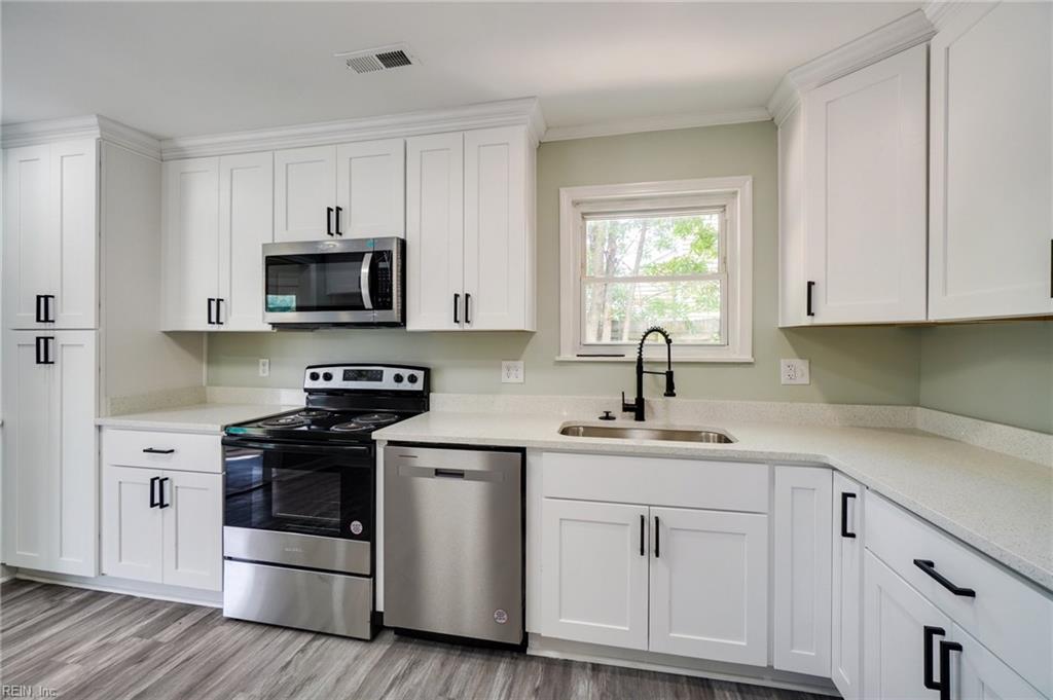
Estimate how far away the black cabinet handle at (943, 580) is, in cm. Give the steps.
Opposite edges: (915, 558), (972, 598)
Physical size ≈ 15.9 cm
Size in pixels = √((972 - 915)² + (598 - 558)²) = 70 px
Focal length ≈ 440 px
Distance from the camera = focal length × physical size / size in pixels = 440 × 15.9 / 70 = 99.9 cm
